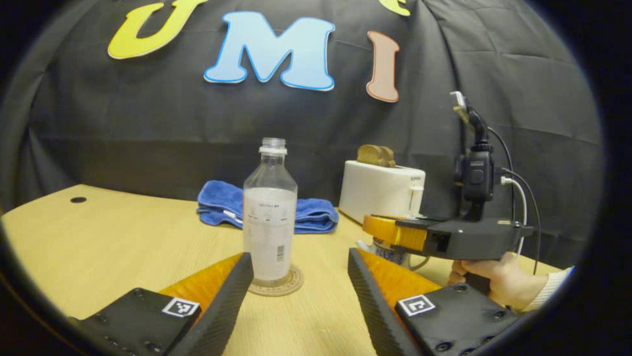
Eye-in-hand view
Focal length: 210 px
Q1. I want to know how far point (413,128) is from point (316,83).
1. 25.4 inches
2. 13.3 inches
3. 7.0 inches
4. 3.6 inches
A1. 2.

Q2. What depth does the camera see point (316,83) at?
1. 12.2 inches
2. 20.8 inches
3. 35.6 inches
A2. 2.

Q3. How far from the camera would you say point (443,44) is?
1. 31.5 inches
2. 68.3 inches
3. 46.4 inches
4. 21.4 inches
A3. 4.

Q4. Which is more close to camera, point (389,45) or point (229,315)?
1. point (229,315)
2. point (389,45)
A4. 1.

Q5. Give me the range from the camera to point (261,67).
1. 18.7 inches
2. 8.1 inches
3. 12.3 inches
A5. 1.

